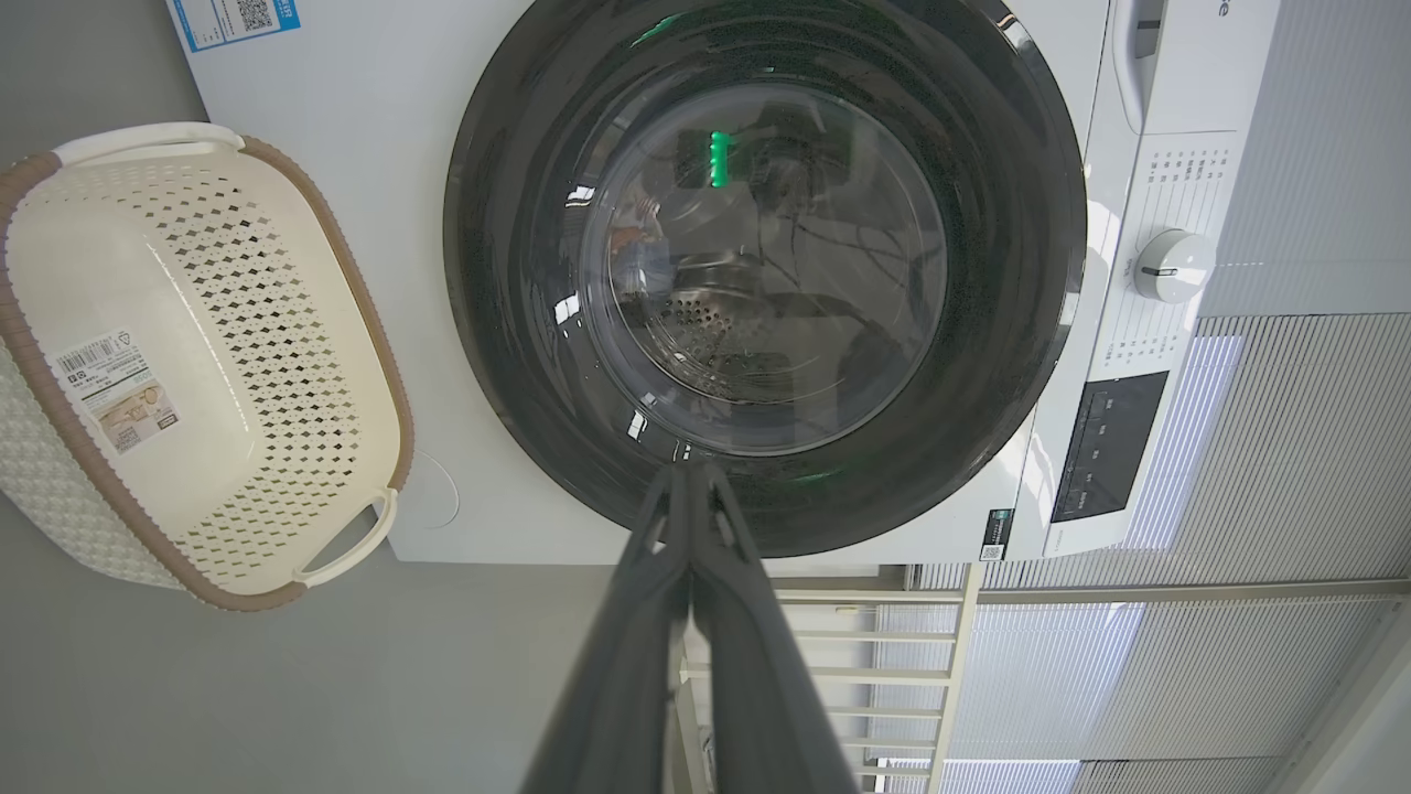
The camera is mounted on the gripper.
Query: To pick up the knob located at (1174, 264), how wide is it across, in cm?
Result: 4.9
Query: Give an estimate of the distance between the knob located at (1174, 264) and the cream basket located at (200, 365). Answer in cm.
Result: 75.3
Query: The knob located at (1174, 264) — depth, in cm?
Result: 36.7
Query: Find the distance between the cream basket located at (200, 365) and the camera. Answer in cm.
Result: 42.9
